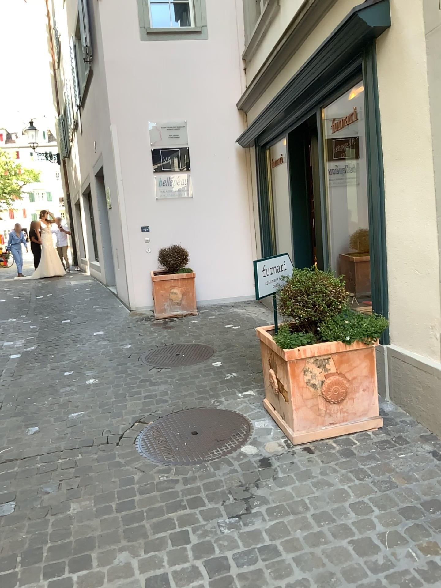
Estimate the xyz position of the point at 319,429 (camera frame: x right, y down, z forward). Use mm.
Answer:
(555, 778, 2779)

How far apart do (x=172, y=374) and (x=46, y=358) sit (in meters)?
1.50

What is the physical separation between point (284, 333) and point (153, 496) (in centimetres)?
115

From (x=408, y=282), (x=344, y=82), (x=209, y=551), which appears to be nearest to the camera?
(x=209, y=551)

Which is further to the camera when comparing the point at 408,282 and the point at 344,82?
the point at 344,82

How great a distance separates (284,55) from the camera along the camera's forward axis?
4.64m

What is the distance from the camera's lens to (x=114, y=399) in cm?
364

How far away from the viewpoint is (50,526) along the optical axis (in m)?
2.27

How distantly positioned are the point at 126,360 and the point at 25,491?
2.01 meters

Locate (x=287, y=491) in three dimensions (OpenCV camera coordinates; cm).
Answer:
(31, 95, 234)

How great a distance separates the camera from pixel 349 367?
2.77 m

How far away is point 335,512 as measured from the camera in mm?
2160

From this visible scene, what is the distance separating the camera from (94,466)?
2.74 metres

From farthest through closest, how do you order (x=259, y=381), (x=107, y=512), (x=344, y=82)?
(x=259, y=381) → (x=344, y=82) → (x=107, y=512)

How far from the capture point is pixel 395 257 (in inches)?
118

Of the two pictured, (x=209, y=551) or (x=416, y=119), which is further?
(x=416, y=119)

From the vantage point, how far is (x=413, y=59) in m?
2.55

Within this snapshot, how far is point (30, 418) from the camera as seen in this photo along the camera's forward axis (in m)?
3.45

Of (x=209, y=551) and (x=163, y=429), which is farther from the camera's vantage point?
(x=163, y=429)

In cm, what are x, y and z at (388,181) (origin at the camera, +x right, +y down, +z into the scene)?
(100, -66, 294)

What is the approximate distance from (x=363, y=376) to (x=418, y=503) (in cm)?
78

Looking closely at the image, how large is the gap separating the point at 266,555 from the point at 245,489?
47 centimetres

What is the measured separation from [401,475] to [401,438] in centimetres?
37
